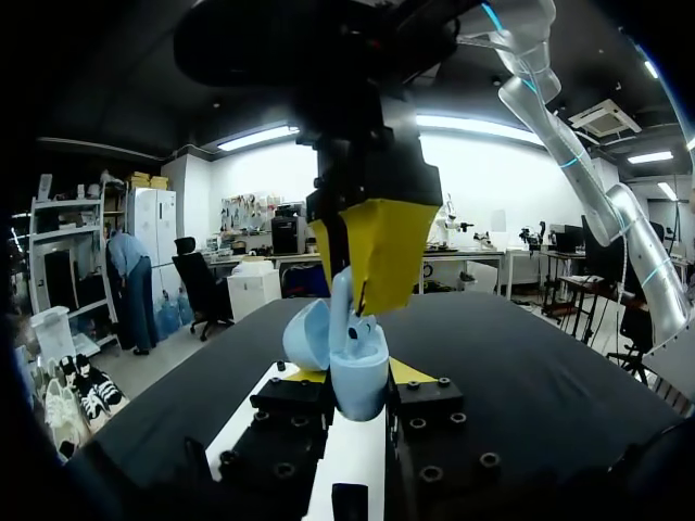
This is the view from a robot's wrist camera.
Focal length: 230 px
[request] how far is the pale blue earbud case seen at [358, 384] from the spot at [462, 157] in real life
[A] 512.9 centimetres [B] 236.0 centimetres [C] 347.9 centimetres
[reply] [C]
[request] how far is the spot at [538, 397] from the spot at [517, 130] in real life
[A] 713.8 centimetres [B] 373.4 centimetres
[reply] [B]
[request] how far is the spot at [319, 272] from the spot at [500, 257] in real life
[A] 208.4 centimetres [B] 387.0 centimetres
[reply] [A]
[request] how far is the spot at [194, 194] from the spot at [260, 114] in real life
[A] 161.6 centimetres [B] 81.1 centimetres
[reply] [A]
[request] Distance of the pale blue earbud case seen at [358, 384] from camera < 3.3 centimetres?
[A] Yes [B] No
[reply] [B]
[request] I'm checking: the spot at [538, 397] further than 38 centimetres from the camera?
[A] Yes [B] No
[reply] [B]
